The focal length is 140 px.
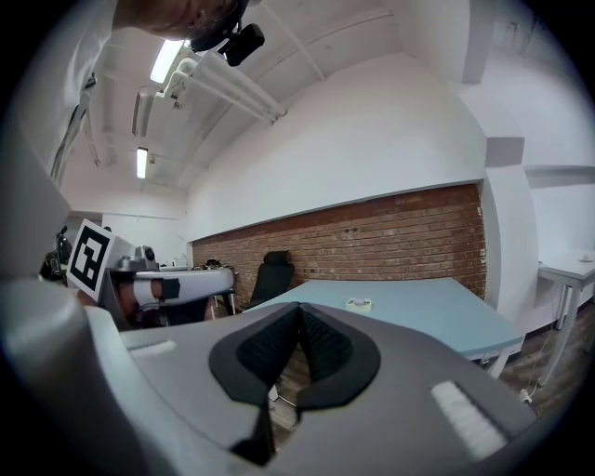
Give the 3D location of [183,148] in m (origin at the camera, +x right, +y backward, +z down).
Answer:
(-2.394, -2.142, -1.729)

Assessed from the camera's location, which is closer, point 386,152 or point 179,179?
point 386,152

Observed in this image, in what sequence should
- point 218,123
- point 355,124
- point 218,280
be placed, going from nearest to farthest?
point 218,280
point 355,124
point 218,123

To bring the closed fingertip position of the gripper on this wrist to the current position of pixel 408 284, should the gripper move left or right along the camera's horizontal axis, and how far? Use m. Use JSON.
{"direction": "right", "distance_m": 0.773}

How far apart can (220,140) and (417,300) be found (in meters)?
3.326

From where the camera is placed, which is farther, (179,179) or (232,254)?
(179,179)

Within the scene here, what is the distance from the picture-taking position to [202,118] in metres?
1.634

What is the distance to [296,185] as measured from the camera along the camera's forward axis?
133.4 centimetres

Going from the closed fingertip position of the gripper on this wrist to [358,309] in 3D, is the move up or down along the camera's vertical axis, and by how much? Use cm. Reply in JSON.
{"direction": "down", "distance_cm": 33.0}

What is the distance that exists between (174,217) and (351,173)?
4619 mm

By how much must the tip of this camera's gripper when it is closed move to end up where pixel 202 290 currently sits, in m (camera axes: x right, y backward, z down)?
(-0.089, -0.010, 0.005)

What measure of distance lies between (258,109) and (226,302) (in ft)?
7.393

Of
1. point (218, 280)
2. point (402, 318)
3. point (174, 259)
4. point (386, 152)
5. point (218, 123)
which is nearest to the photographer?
point (218, 280)

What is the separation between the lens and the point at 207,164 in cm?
272.3

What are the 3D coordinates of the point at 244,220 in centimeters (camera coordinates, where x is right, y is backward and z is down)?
(-73.7, -178.4, -14.8)

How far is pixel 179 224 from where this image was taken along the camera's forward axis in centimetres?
336.3

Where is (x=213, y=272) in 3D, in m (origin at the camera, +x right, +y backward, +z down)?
(-0.089, -0.129, 0.042)

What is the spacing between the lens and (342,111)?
3.545 feet

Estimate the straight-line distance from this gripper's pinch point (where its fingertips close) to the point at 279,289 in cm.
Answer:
124.3

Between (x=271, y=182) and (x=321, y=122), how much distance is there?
836 millimetres

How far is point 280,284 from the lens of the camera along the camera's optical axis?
1262 mm

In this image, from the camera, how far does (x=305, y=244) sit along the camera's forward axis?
4.600 feet

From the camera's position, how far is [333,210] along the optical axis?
4.133 ft

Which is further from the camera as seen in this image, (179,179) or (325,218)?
(179,179)

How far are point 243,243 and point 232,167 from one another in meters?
1.255

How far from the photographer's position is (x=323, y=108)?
1.196 metres

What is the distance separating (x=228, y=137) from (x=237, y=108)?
66.9cm
